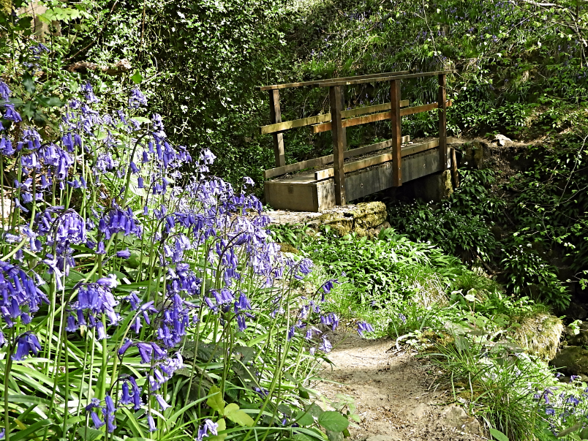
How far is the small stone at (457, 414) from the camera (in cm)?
347.0
